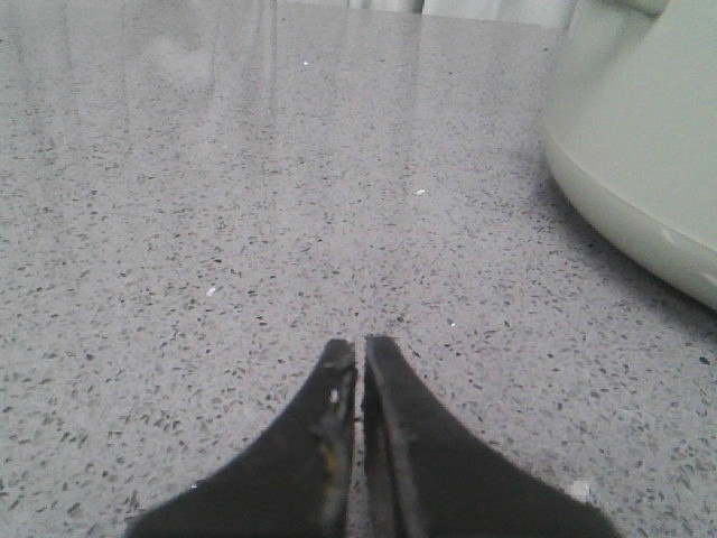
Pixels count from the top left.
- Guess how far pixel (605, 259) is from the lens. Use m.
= 0.239
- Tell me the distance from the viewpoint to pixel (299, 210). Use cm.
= 25.2
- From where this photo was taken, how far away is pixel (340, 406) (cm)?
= 8.3
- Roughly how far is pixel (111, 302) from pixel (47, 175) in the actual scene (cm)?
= 10.2
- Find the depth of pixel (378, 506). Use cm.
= 9.5
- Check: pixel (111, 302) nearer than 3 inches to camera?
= no
